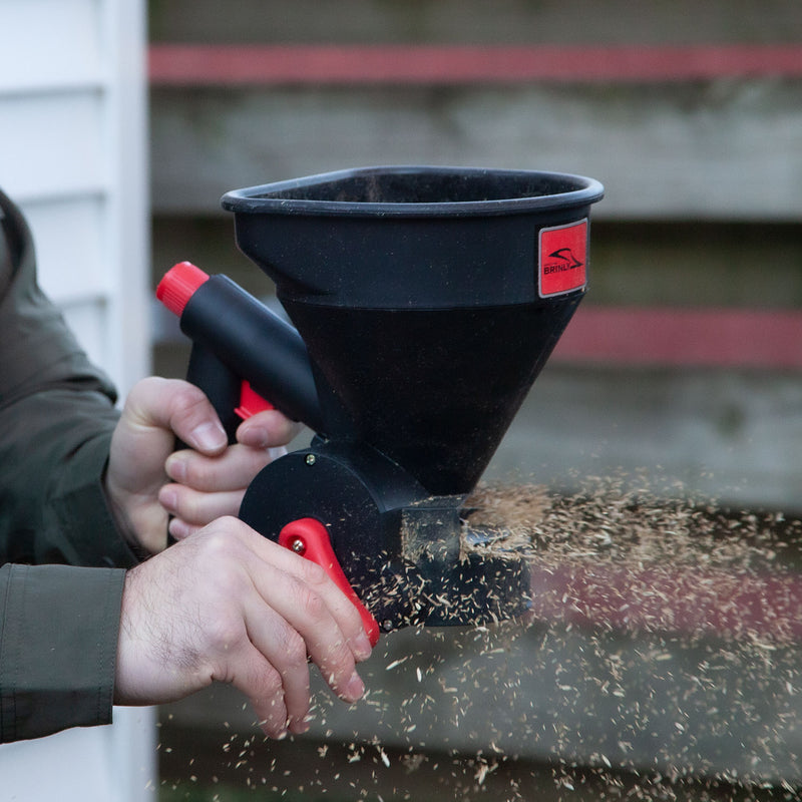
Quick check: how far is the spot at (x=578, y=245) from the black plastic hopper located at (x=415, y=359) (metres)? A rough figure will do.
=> 0.11 metres
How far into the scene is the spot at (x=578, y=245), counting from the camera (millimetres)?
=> 919 millimetres
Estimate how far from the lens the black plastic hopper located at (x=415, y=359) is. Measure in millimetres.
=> 912 millimetres
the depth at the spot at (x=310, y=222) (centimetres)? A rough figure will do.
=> 89 centimetres
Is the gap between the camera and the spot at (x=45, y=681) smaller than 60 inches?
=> Yep
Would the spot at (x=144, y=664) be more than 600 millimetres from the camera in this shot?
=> Yep
